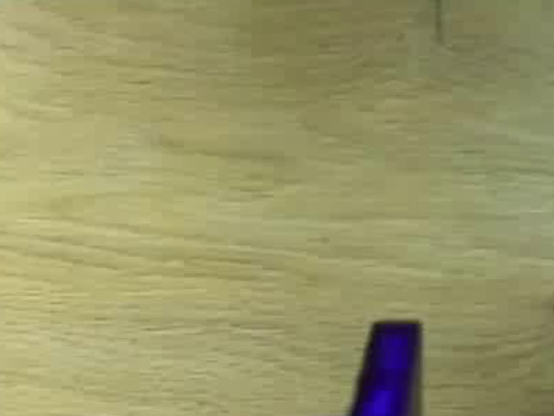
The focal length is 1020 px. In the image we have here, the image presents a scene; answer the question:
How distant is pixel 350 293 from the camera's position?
14.14 inches

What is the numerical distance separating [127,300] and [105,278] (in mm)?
12

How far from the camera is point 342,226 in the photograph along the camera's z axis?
1.181ft

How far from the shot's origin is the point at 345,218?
0.360 m

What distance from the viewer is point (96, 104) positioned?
1.299 ft

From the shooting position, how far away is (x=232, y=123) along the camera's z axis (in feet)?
1.231

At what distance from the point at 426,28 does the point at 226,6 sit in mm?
73

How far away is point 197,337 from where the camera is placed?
1.254ft

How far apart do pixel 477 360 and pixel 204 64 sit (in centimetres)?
14.3

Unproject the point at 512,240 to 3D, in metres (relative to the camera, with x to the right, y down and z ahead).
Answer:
(0.079, 0.011, 0.336)

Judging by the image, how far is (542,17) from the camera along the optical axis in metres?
0.332

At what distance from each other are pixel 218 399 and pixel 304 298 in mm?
51

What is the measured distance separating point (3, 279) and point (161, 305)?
0.065 metres

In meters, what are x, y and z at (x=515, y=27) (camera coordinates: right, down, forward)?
(0.079, -0.060, 0.335)

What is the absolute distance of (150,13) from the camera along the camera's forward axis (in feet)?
1.270

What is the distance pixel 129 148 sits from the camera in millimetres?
391

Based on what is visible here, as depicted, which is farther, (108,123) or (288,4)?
(108,123)

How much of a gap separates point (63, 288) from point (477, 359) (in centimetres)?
15.9

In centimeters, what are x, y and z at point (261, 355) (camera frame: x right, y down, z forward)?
(-0.5, 5.3, 37.3)
